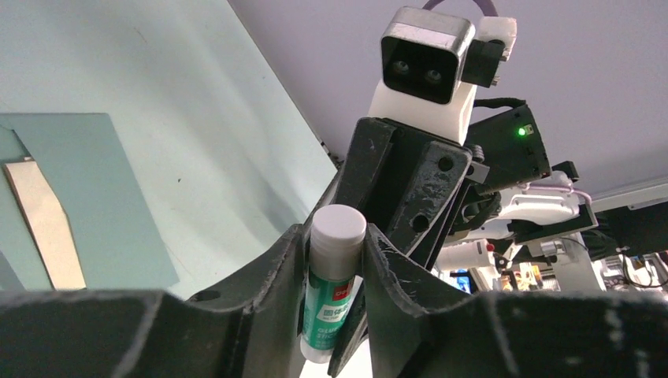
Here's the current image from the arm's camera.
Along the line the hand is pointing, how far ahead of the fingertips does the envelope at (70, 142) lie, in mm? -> 192 mm
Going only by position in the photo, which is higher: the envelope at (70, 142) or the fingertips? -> The envelope at (70, 142)
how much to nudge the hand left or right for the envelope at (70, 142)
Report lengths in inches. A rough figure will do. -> Left: 11 in
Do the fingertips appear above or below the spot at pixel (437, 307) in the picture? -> Above
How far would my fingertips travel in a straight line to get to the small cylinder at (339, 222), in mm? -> 26 mm
